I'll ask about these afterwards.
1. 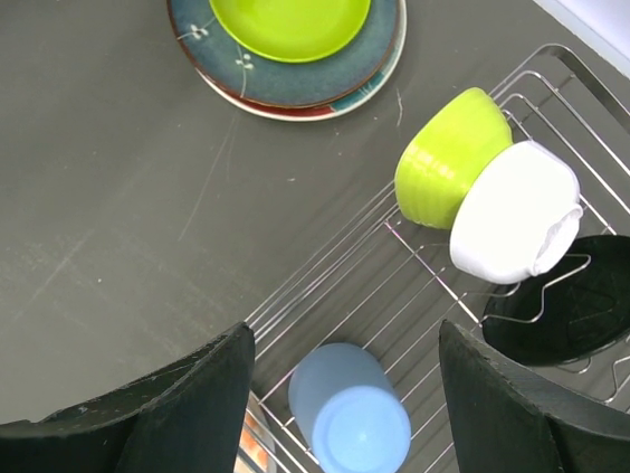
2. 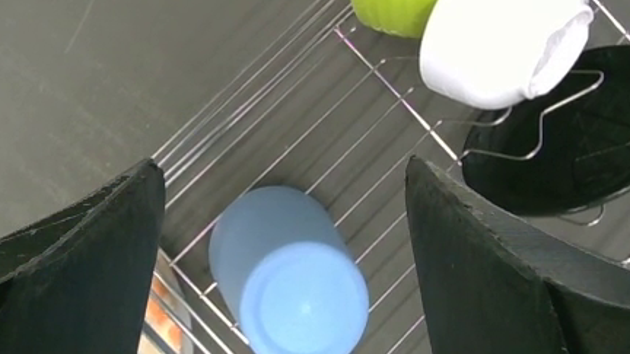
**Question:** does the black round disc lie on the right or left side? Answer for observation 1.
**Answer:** Right

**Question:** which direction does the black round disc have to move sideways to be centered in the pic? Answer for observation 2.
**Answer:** Left

